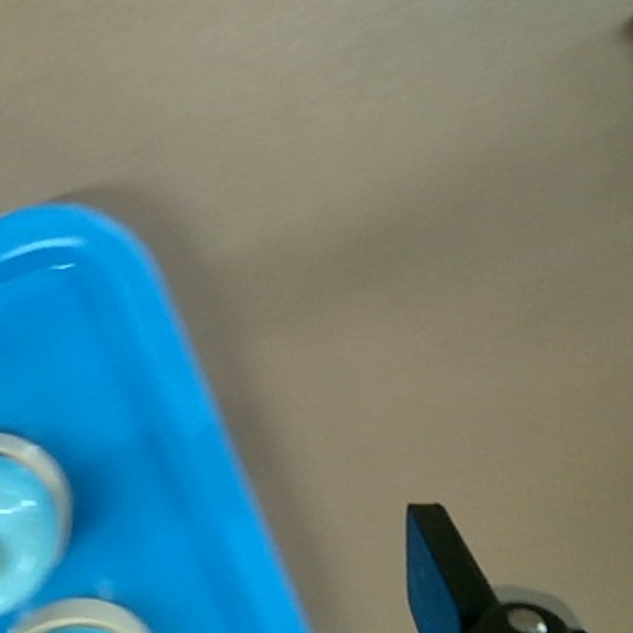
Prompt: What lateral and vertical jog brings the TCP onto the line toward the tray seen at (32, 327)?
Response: Left by 6.6 centimetres, up by 2.1 centimetres

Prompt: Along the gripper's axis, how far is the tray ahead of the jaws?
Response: 11.0 centimetres

